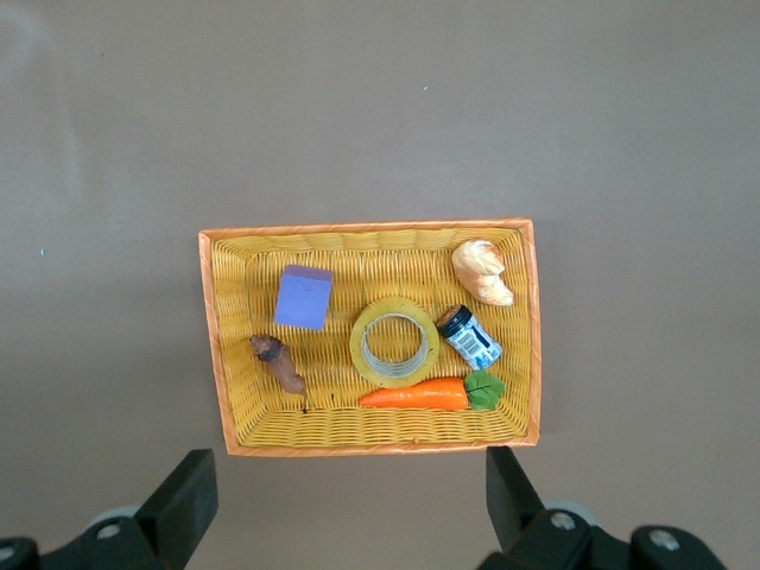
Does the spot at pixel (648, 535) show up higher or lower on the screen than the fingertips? In the photo, the spot at pixel (648, 535) appears lower than the fingertips.
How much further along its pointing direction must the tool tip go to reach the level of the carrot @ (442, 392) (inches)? For the fingertips to be even with the carrot @ (442, 392), the arm must advance 16.4 inches.
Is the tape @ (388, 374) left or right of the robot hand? The tape @ (388, 374) is positioned to the gripper's right.
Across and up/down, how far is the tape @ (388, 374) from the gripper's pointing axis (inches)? In the tool frame, pointing the fingers straight at the tape @ (388, 374) calls for a shift of 0.9 inches right and 3.9 inches down.
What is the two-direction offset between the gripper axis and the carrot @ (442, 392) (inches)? Aligning the claw with the carrot @ (442, 392) in the gripper's frame takes 3.6 inches right and 5.0 inches down.
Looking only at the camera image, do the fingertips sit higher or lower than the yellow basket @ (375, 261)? In the camera image, the fingertips appear lower than the yellow basket @ (375, 261).
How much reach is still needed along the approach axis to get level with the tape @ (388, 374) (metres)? Projected onto the approach axis, the distance from the fingertips to the tape @ (388, 374) comes to 0.412 metres.
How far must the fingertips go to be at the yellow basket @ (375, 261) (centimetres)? The gap from the gripper tips to the yellow basket @ (375, 261) is around 44.9 centimetres.
